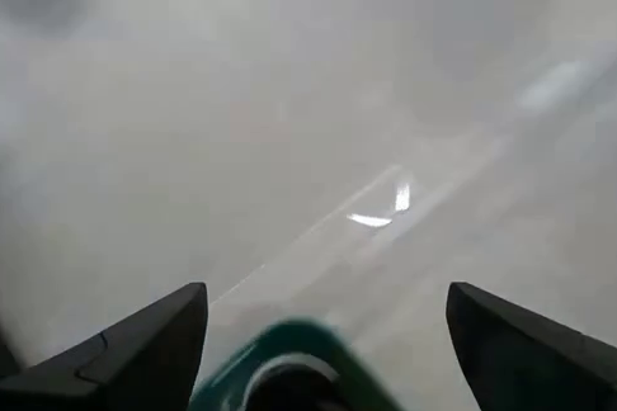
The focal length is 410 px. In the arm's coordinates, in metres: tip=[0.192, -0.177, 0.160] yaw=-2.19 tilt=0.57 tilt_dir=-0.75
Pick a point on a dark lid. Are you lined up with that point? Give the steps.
Dark lid: pixel (290, 396)
Going straight down, the gripper lands at: (288, 314)
Gap right in the image ≈ -0.007 m
Gap up in the image ≈ -0.035 m
Image right, in the arm's axes = (cos(yaw), sin(yaw)) = (cos(-2.19), sin(-2.19)) = (-0.580, -0.814)
Image up, in the arm's axes = (-sin(yaw), cos(yaw)) = (0.814, -0.580)
Move = gap right · image right + gap up · image up = -0.007 · (-0.580, -0.814) + (-0.035) · (0.814, -0.580) = (-0.024, 0.026) m
New position = tip + move = (0.192, -0.177) + (-0.024, 0.026) = (0.168, -0.151) m
Length of the move = √((-0.024)² + 0.026²) = 0.035 m
Lined up (within 0.02 m)? 0.035 ≥ 0.02, so no
